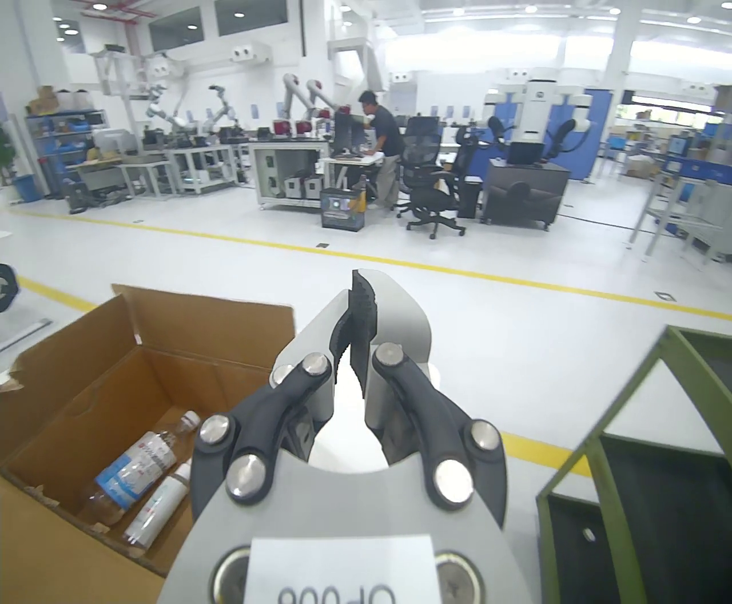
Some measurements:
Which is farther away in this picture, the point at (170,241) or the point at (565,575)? point at (170,241)
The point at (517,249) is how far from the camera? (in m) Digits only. 2.80
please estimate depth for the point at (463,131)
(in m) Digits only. 2.81
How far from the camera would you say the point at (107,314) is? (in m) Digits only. 0.38
